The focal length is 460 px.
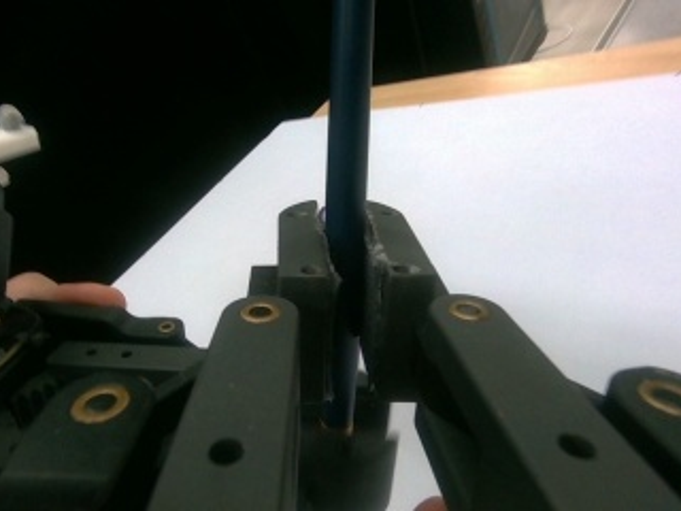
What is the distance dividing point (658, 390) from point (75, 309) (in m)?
0.145

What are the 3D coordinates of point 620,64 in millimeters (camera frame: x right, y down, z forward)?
(235, -161, 407)

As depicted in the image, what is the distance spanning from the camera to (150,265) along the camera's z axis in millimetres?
440

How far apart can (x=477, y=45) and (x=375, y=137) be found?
1141 mm

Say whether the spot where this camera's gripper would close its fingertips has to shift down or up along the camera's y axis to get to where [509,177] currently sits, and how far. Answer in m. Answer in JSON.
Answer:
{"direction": "up", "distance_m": 0.059}

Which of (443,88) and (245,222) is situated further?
(443,88)

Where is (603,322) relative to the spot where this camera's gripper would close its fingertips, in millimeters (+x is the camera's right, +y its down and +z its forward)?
(120, 24, 108)

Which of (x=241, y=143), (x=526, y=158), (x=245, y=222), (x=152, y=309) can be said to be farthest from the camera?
(x=241, y=143)

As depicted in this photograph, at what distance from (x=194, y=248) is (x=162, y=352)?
12.41 inches

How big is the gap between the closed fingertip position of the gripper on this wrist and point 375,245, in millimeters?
23

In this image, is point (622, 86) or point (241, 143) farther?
point (241, 143)

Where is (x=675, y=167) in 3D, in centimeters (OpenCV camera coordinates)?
(18.7, -5.0, 27.4)

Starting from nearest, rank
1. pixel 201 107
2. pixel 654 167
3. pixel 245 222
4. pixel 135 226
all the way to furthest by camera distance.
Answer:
pixel 654 167
pixel 245 222
pixel 135 226
pixel 201 107

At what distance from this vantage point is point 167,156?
117.6 centimetres

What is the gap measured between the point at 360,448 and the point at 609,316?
0.177 metres

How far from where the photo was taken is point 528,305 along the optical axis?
24.3 centimetres

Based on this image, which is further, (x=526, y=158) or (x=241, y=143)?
(x=241, y=143)

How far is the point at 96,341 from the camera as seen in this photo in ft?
0.444

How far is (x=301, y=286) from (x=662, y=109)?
33.4 cm

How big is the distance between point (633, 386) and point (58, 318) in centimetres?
14.3

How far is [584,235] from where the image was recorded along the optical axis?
26.3cm

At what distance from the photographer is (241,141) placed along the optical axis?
137.9 cm

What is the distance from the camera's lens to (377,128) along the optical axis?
0.458 m

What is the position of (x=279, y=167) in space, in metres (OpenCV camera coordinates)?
(-0.065, -0.093, 0.486)

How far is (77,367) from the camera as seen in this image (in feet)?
0.395

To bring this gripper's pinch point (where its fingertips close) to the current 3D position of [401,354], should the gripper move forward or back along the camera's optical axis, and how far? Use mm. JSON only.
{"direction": "back", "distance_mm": 29}

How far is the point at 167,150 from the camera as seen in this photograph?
46.24 inches
